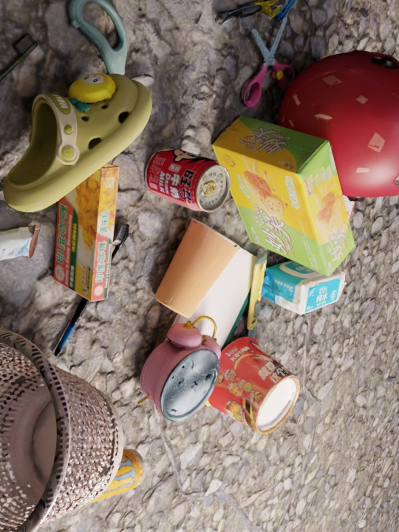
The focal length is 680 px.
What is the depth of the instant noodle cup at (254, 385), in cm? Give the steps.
Edge pixels: (219, 358), (296, 401)
Actual size across the view ≈ 14.5 cm
Apparent size = √((296 − 219)² + (401 − 358)²) = 88 px
Distance from the camera = focal length × actual size ÷ apparent size = 680 × 14.5 ÷ 88 = 112.0 cm
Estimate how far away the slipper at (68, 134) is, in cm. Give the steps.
Edge pixels: (3, 197), (147, 87)
Actual size across the view ≈ 18.3 cm
Apparent size = √((147 − 3)² + (197 − 87)²) = 181 px
Distance from the camera = focal length × actual size ÷ apparent size = 680 × 18.3 ÷ 181 = 68.8 cm
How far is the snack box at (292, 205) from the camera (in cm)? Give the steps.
Edge pixels: (261, 121), (324, 275)
Actual size across the view ≈ 23.5 cm
Apparent size = √((324 − 261)² + (275 − 121)²) = 166 px
Distance from the camera = focal length × actual size ÷ apparent size = 680 × 23.5 ÷ 166 = 96.3 cm
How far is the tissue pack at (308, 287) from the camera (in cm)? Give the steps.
Edge pixels: (263, 280), (340, 295)
Actual size across the view ≈ 13.2 cm
Apparent size = √((340 − 263)² + (295 − 280)²) = 78 px
Distance from the camera = focal length × actual size ÷ apparent size = 680 × 13.2 ÷ 78 = 115.1 cm
